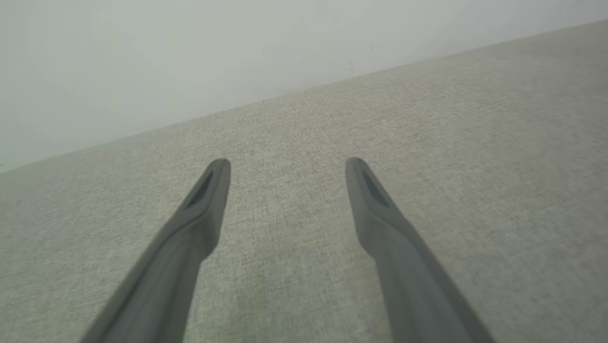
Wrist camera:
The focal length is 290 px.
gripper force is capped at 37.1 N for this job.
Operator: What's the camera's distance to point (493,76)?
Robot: About 10.0 inches.
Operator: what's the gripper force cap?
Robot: 37.1 N
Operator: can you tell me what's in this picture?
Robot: two grey gripper fingers reach out over an empty, speckled grey-beige surface, with a plain pale wall behind it.
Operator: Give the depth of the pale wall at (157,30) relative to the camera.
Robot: About 16.2 inches.
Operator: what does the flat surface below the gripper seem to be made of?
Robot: it looks like a woven fabric or a short carpet-like material.
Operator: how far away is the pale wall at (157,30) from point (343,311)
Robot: About 18.0 inches.
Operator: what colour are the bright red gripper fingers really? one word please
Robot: grey
